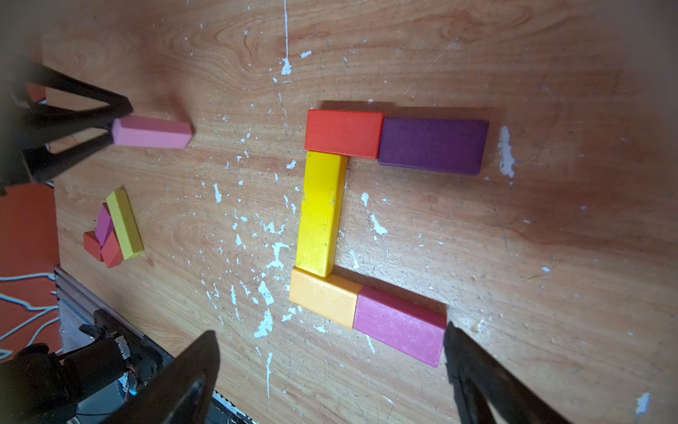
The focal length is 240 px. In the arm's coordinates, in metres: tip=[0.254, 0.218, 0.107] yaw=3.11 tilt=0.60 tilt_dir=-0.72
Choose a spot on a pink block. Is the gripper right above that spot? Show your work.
Pink block: pixel (392, 320)
Spot straight below the gripper: (392, 268)
Offset right in the picture ≈ 0.005 m
Offset up in the picture ≈ -0.030 m
Picture right, in the arm's axes = (cos(yaw), sin(yaw)) = (cos(3.11), sin(3.11)) = (-1.000, 0.032)
Picture up, in the arm's axes = (-sin(yaw), cos(yaw)) = (-0.032, -1.000)
Move = offset right * picture right + offset up * picture up = 0.005 * (-1.000, 0.032) + (-0.030) * (-0.032, -1.000) = (-0.004, 0.030) m
Target = tip + move = (0.254, 0.218) + (-0.004, 0.030) = (0.250, 0.248) m
Distance to move = sqrt((-0.004)^2 + 0.030^2) = 0.030 m
Lined up (within 0.02 m)? 0.030 >= 0.02, so no
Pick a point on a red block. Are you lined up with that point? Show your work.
Red block: pixel (340, 133)
Spot straight below the gripper: (392, 268)
Offset right in the picture ≈ -0.035 m
Offset up in the picture ≈ 0.093 m
Picture right, in the arm's axes = (cos(yaw), sin(yaw)) = (cos(3.11), sin(3.11)) = (-1.000, 0.032)
Picture up, in the arm's axes = (-sin(yaw), cos(yaw)) = (-0.032, -1.000)
Move = offset right * picture right + offset up * picture up = -0.035 * (-1.000, 0.032) + 0.093 * (-0.032, -1.000) = (0.032, -0.094) m
Target = tip + move = (0.254, 0.218) + (0.032, -0.094) = (0.286, 0.124) m
Distance to move = sqrt(0.032^2 + (-0.094)^2) = 0.099 m
Lined up (within 0.02 m)? 0.099 >= 0.02, so no
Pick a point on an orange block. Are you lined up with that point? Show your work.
Orange block: pixel (111, 252)
Spot straight below the gripper: (392, 268)
Offset right in the picture ≈ -0.413 m
Offset up in the picture ≈ -0.039 m (measured in the arm's xy plane; from this camera angle, the point appears above the landing spot)
Picture right, in the arm's axes = (cos(yaw), sin(yaw)) = (cos(3.11), sin(3.11)) = (-1.000, 0.032)
Picture up, in the arm's axes = (-sin(yaw), cos(yaw)) = (-0.032, -1.000)
Move = offset right * picture right + offset up * picture up = -0.413 * (-1.000, 0.032) + (-0.039) * (-0.032, -1.000) = (0.414, 0.026) m
Target = tip + move = (0.254, 0.218) + (0.414, 0.026) = (0.668, 0.244) m
Distance to move = sqrt(0.414^2 + 0.026^2) = 0.415 m
Lined up (within 0.02 m)? 0.415 >= 0.02, so no
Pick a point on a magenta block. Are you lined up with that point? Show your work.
Magenta block: pixel (104, 224)
Spot straight below the gripper: (392, 268)
Offset right in the picture ≈ -0.426 m
Offset up in the picture ≈ 0.000 m
Picture right, in the arm's axes = (cos(yaw), sin(yaw)) = (cos(3.11), sin(3.11)) = (-1.000, 0.032)
Picture up, in the arm's axes = (-sin(yaw), cos(yaw)) = (-0.032, -1.000)
Move = offset right * picture right + offset up * picture up = -0.426 * (-1.000, 0.032) + 0.000 * (-0.032, -1.000) = (0.426, -0.014) m
Target = tip + move = (0.254, 0.218) + (0.426, -0.014) = (0.680, 0.204) m
Distance to move = sqrt(0.426^2 + (-0.014)^2) = 0.426 m
Lined up (within 0.02 m)? 0.426 >= 0.02, so no
